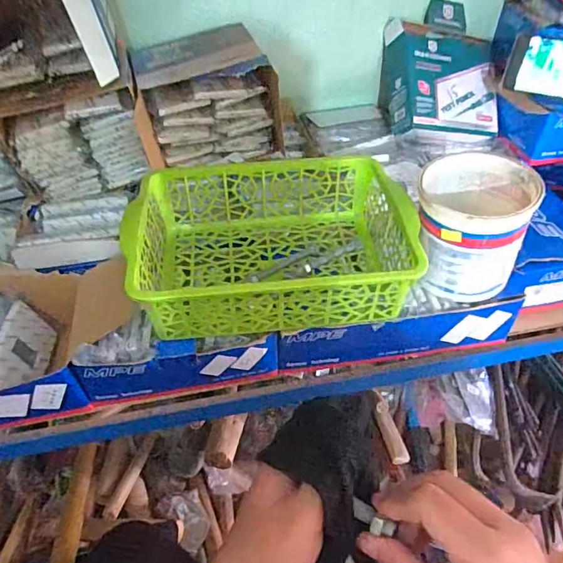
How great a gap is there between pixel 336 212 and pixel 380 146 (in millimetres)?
181

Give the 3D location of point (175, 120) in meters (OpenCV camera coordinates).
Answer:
(-0.147, -0.223, 0.645)

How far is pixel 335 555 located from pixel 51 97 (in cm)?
58.0

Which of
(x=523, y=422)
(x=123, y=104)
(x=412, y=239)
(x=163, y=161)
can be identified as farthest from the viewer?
(x=523, y=422)

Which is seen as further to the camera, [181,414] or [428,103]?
[428,103]

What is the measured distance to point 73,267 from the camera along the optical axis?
0.580m

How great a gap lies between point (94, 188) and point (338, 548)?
0.595m

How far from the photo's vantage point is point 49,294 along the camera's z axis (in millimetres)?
576

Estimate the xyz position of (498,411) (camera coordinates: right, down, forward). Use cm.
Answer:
(47.2, 28.3, 101.6)

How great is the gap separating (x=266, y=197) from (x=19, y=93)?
0.321 meters

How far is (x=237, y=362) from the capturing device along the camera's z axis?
1.691 ft

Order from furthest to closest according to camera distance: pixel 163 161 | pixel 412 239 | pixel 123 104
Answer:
pixel 163 161 > pixel 123 104 > pixel 412 239

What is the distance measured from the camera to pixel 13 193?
0.671 m

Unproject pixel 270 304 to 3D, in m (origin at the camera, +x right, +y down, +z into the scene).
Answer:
(-0.011, 0.023, 0.464)

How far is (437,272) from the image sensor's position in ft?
1.709

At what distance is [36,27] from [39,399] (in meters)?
0.442

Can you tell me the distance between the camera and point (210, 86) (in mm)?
616

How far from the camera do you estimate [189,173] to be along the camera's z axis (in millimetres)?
576

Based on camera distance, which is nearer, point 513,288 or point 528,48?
point 513,288

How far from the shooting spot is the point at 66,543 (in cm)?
76.5

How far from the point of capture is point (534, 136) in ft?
2.317

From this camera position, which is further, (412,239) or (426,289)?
(426,289)

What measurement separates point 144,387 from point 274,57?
22.79 inches
